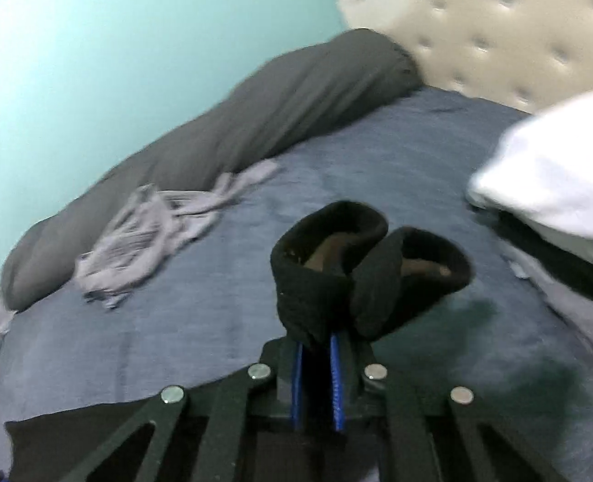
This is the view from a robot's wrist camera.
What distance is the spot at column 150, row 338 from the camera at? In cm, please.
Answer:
~39.3 cm
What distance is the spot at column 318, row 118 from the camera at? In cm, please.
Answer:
~64.7 cm
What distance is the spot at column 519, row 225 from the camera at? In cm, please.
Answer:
~19.8 cm
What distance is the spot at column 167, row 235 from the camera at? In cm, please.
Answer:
~58.0 cm
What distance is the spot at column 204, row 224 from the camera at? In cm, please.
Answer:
~57.5 cm
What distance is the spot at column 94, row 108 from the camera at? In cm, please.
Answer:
~75.9 cm
